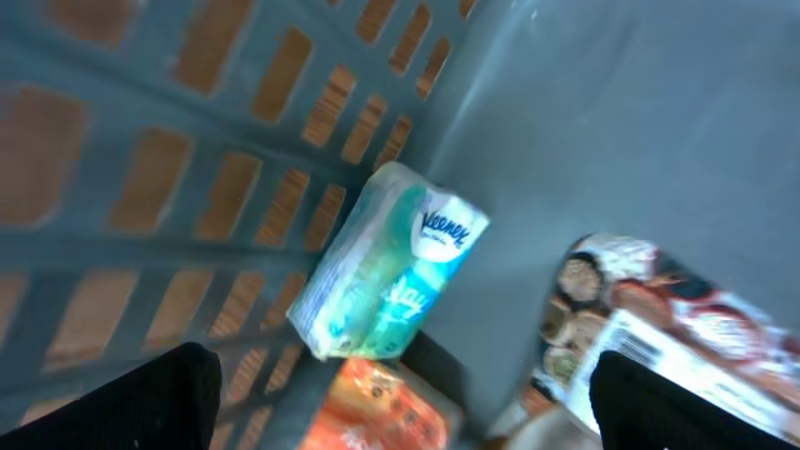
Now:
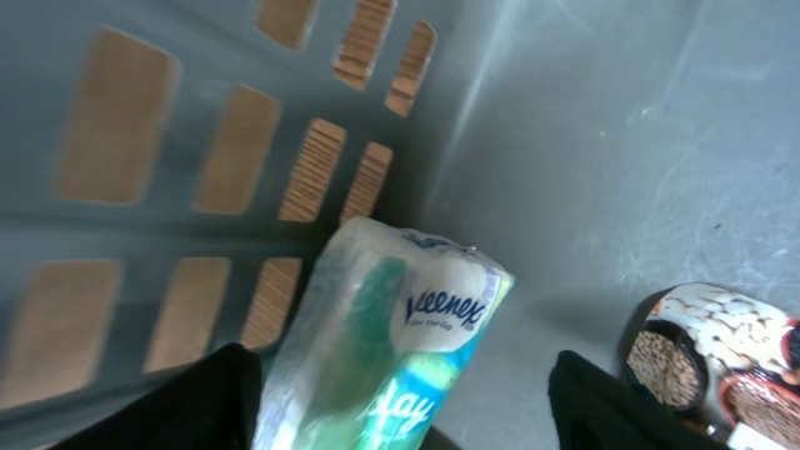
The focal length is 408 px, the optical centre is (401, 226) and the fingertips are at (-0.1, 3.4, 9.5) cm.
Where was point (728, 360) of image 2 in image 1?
[617, 274]
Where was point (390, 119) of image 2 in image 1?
[415, 101]
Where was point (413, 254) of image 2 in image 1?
[430, 186]
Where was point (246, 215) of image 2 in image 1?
[325, 148]
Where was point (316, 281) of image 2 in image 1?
[362, 200]
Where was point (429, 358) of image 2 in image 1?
[429, 264]
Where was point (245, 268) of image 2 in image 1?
[317, 185]
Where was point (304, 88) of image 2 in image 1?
[371, 72]
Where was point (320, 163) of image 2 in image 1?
[368, 126]
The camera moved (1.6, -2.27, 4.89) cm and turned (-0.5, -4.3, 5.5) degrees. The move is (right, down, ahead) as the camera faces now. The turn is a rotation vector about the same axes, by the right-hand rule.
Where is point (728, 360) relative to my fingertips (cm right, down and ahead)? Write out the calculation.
Same point in image 1: (617, 274)
Lens distortion: small
Corrected for the turn = (617, 274) rotated by (0.5, 4.3, -5.5) degrees = (661, 249)
Parallax in y = 249 - 360 = -111 px
Pixels from centre = 249 - 226 = 23 px
Depth = (focal length · move down - pixels from centre · move ahead) / parallax = (408 · (-2.27) - 23 · 4.89) / (-111) = (-926.16 - 112.47) / (-111) = -1038.63 / (-111) = 9.4 cm
Right of the camera = (x - centre x) · depth / focal length = (728 - 401) · 9.4 / 408 = 7.5 cm
Down from the camera = (y - centre y) · depth / focal length = (360 - 226) · 9.4 / 408 = 3.1 cm
From the fingertips = (right, down, depth) - fingertips = (7.5, 3.1, 9.4) - (-0.1, 3.4, 9.5) = (7.6, -0.3, -0.1) cm
Between the fingers? no
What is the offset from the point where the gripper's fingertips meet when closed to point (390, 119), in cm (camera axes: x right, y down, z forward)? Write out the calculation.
Same point in image 1: (415, 101)
Lens distortion: small
Corrected for the turn = (415, 101) rotated by (0.5, 4.3, -5.5) degrees = (433, 94)
Parallax in x = 433 - 390 = 43 px
Pixels from centre = 433 - 401 = 32 px
Depth = (focal length · move right - pixels from centre · move ahead) / parallax = (408 · 1.6 - 32 · 4.89) / 43 = (652.8 - 156.48) / 43 = 496.32 / 43 = 11.5 cm
Right of the camera = (x - centre x) · depth / focal length = (390 - 401) · 11.5 / 408 = -0.3 cm
Down from the camera = (y - centre y) · depth / focal length = (119 - 226) · 11.5 / 408 = -3.0 cm
From the fingertips = (right, down, depth) - fingertips = (-0.3, -3.0, 11.5) - (-0.1, 3.4, 9.5) = (-0.2, -6.4, 2.0) cm
Between the fingers? no
